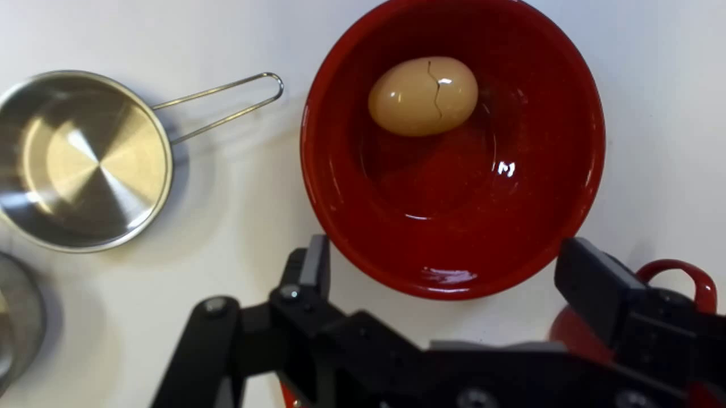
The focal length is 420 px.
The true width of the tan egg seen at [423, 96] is 4.0 centimeters.
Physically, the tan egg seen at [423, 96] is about 5.8 centimeters in length.
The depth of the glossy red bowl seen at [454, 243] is 24.6 centimeters.
